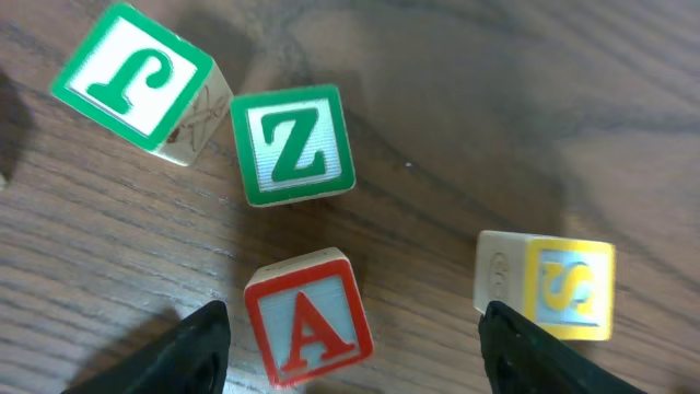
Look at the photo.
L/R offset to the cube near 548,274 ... 59 millimeters right
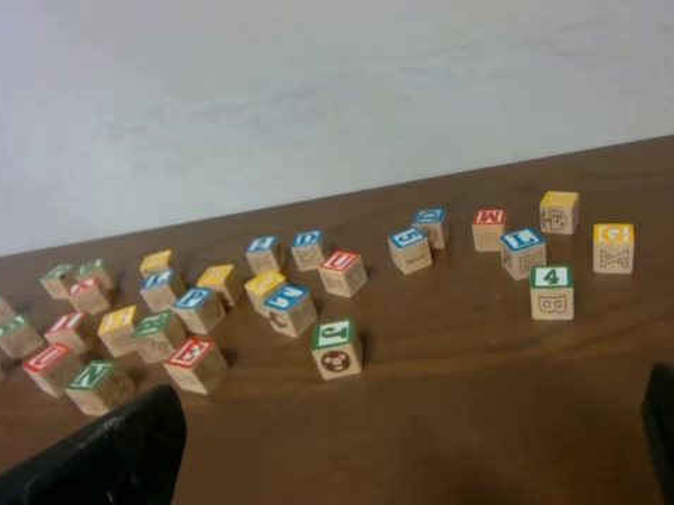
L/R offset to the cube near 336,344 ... 48 millimeters left
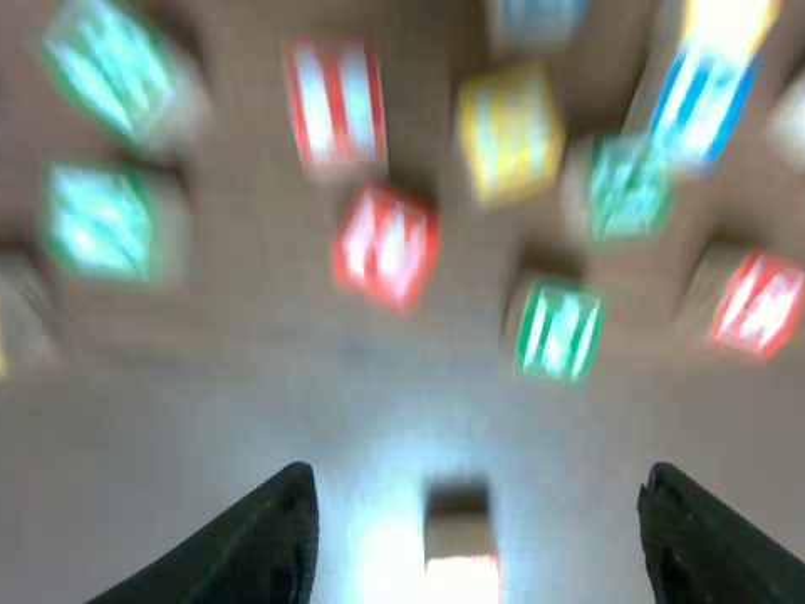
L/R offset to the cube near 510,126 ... 12 millimeters right
